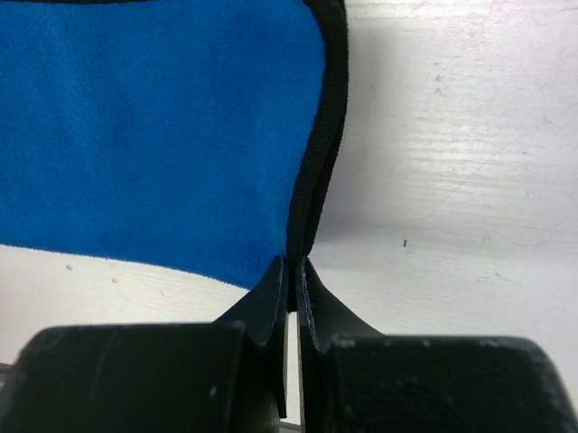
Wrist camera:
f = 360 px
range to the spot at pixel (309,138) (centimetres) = 14.6
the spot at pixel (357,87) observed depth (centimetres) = 14.9
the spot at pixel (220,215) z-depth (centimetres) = 18.5
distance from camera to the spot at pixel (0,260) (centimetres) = 24.1
